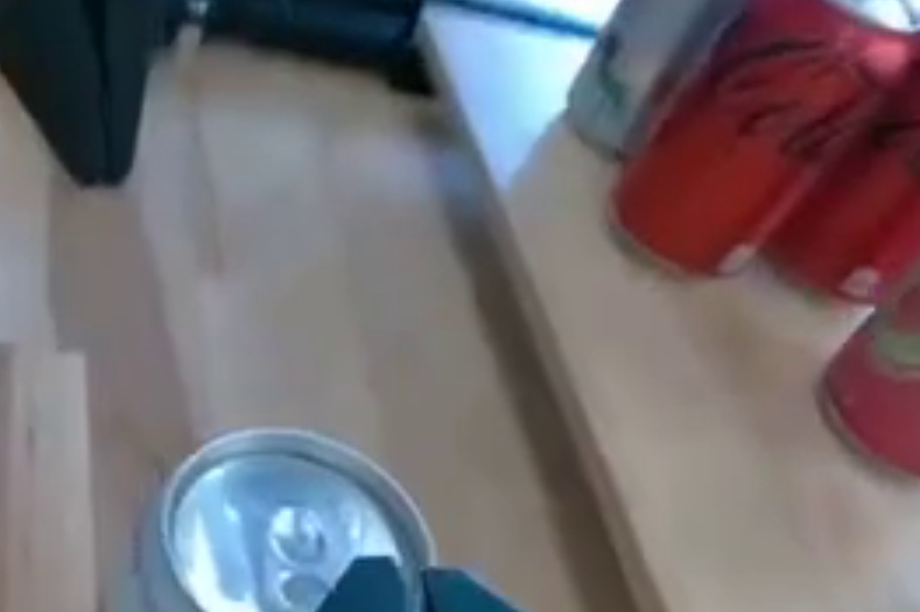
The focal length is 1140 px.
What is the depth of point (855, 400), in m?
0.418
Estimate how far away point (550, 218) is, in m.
0.465
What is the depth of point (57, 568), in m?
0.338
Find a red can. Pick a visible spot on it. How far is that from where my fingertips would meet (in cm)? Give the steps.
Where the fingertips would meet: pixel (440, 609), depth ≈ 10.9 cm
Red can: pixel (778, 103), depth ≈ 39.8 cm
Forward = object depth - fingertip depth = 39.8 - 10.9 = 28.9 cm
Right of the fingertips ≈ 14.7 cm
Down from the fingertips ≈ -12.8 cm
Total distance = √(forward² + right² + down²) = √(28.9² + 14.7² + (-12.8)²) = 34.9 cm
